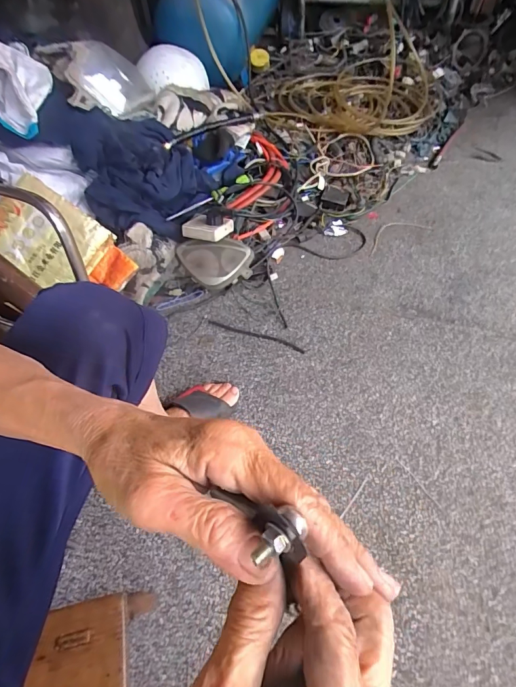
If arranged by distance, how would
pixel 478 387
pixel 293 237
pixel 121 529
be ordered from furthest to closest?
pixel 293 237 > pixel 478 387 > pixel 121 529

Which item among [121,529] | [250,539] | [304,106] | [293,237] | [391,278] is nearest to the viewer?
[250,539]

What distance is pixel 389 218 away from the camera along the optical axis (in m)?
0.986

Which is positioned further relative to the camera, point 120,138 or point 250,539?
point 120,138

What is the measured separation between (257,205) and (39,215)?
1.578 ft

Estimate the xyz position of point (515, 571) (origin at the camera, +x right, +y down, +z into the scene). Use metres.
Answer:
(0.390, 0.345, 0.590)

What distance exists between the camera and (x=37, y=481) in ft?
1.141

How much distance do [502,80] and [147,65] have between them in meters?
1.175

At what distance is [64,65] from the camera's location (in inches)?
39.15

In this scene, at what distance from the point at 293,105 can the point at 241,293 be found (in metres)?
0.718

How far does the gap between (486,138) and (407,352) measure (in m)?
0.771

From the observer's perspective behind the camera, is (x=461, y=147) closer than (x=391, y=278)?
No

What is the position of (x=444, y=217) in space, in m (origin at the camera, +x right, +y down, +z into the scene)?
(0.461, -0.312, 0.966)

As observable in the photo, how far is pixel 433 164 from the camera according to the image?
1.094 meters

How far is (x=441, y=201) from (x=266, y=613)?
3.525ft

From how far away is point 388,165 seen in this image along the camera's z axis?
3.518ft

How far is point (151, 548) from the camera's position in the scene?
64.7 centimetres

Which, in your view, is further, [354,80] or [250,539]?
[354,80]

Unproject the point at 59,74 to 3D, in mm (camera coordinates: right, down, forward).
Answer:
(-512, -695, 1006)

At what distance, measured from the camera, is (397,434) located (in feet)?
2.351

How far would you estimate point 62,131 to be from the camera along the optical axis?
878 mm

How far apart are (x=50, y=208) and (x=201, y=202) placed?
0.494 m

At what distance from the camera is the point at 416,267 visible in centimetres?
90.2
